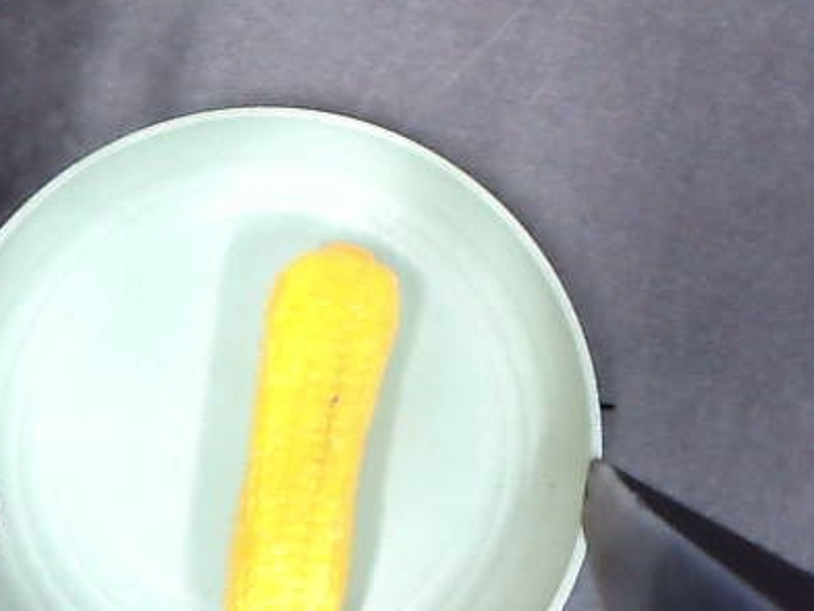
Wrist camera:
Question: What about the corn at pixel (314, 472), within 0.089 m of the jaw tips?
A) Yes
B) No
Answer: B

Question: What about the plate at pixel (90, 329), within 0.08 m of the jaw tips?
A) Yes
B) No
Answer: B

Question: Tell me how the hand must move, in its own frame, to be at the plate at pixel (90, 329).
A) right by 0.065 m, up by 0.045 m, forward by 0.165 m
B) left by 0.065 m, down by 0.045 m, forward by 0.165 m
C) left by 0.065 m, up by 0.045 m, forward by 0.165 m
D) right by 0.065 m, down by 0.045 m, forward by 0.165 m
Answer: B

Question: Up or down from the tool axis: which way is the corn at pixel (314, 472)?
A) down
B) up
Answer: A

